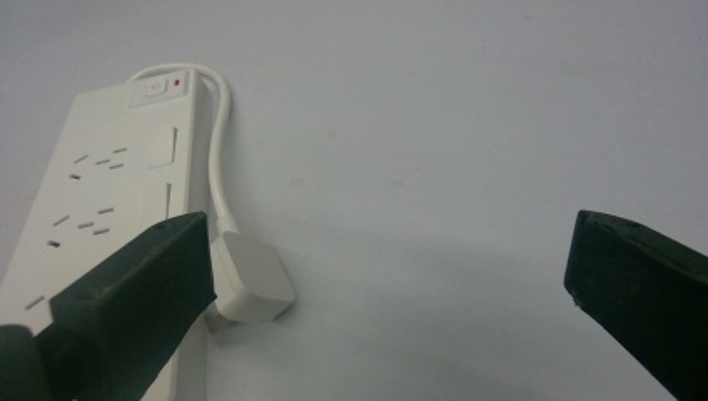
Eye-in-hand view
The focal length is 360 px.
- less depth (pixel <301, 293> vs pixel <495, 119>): Pixel <301, 293>
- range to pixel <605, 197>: 18.6 cm
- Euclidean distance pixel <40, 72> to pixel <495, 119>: 38.3 cm
